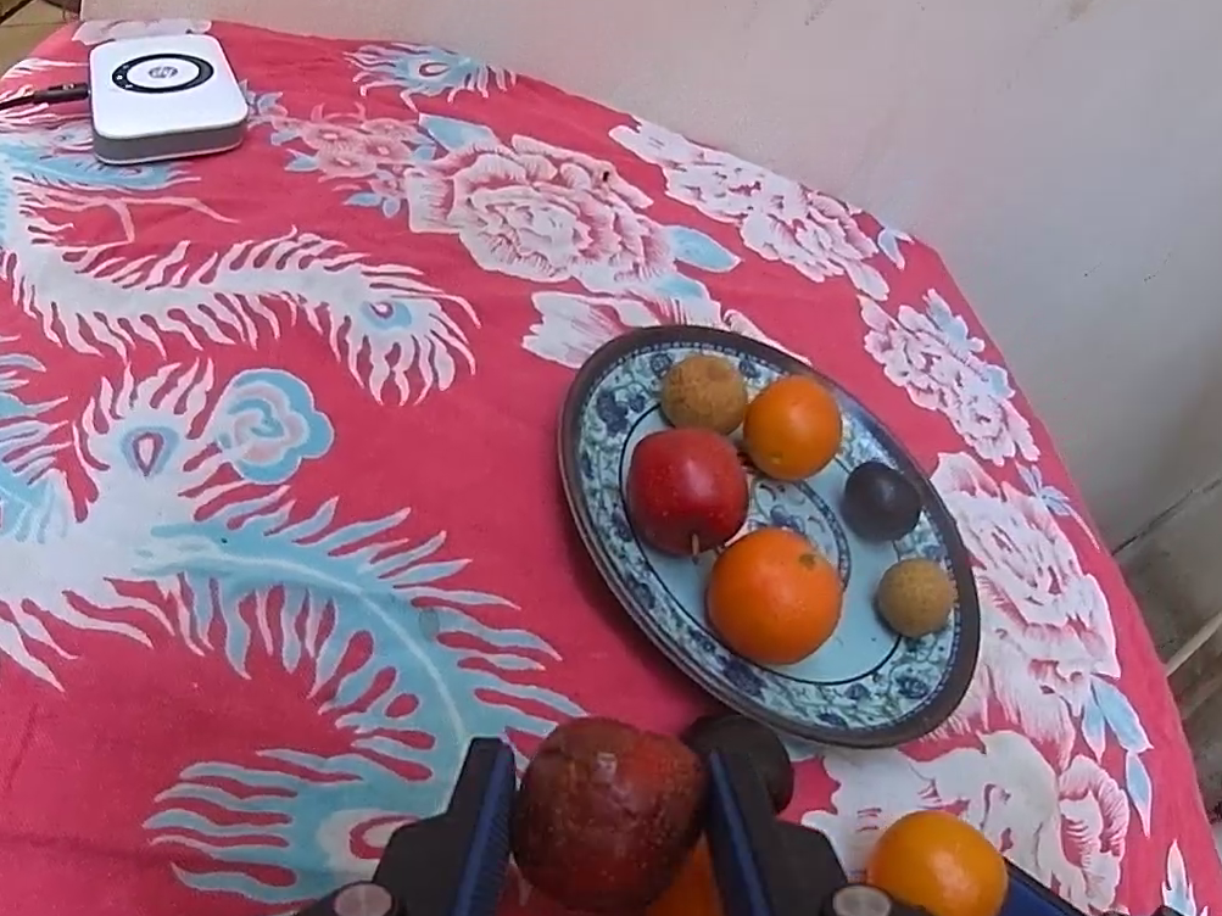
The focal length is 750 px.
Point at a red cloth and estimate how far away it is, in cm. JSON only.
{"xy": [156, 504], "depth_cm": 14.6}
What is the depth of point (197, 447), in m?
0.156
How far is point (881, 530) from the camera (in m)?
0.230
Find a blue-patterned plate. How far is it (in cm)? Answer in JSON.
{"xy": [874, 686], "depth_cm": 20.0}
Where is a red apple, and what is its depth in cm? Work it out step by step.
Pixel: (684, 478)
Edges: (687, 429), (687, 554)
Size in the image = 554 - 429 = 125 px
Physical size ≈ 3.1 cm
Depth = focal length · physical size / size in the image = 750 · 3.1 / 125 = 18.6 cm
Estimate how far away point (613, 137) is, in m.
0.332
